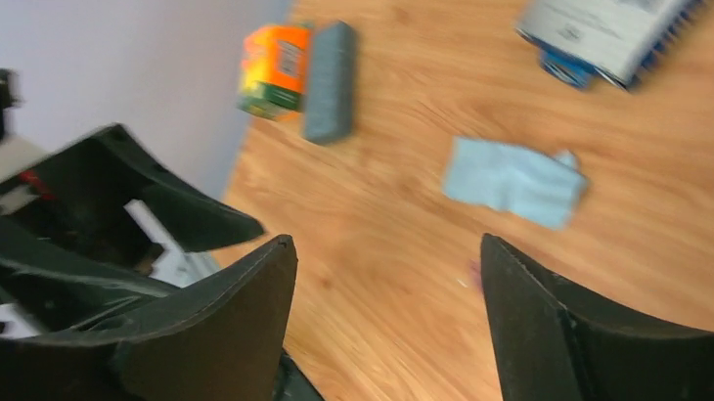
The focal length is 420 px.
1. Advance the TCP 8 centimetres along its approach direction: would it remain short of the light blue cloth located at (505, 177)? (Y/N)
Y
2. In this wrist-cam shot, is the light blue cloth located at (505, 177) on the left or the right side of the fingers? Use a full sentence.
Relative to the end effector, the light blue cloth located at (505, 177) falls on the right.
